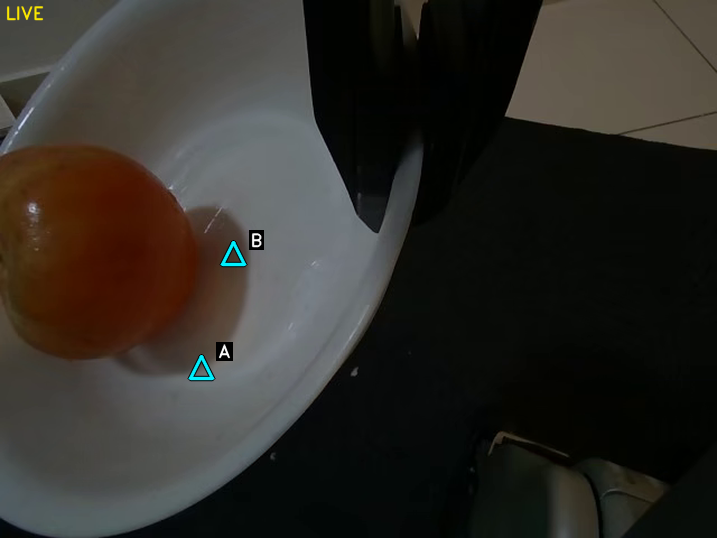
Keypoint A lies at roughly 0.140 m from the camera.
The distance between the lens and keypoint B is 0.149 m.
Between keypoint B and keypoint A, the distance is 0.038 m.
